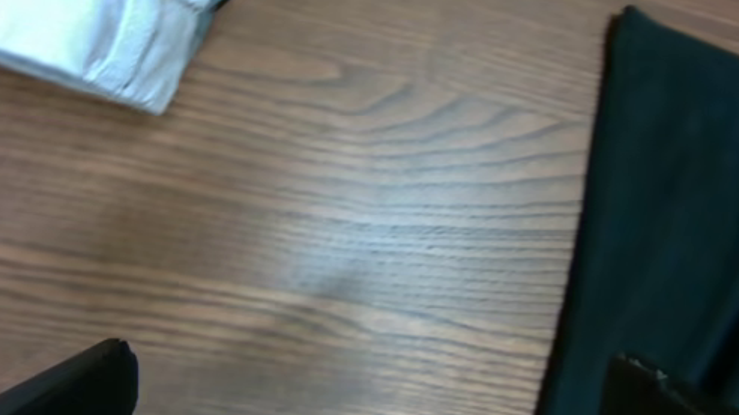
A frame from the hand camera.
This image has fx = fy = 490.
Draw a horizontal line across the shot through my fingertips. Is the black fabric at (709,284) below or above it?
Above.
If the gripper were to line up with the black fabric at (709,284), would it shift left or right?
Right.
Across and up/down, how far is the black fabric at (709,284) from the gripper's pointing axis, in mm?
Right 203 mm, then down 104 mm.
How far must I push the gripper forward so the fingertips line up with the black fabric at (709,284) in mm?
167 mm.
